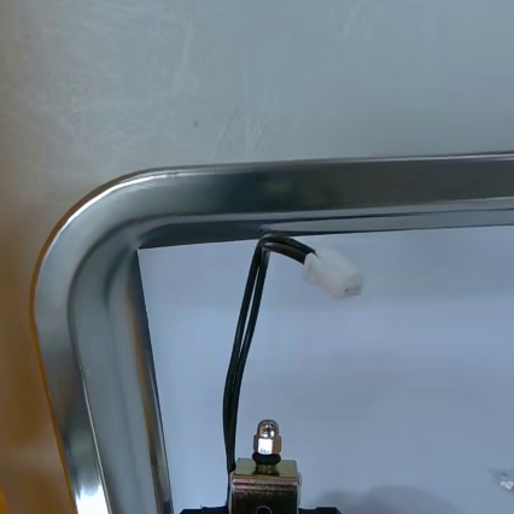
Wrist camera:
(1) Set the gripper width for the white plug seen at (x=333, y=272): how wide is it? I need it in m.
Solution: roughly 0.012 m
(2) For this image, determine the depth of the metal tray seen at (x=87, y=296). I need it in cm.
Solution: roughly 12.6 cm
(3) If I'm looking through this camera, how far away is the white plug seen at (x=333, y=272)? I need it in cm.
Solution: roughly 15.0 cm
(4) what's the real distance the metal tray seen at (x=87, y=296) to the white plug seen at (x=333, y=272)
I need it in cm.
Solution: roughly 7.3 cm
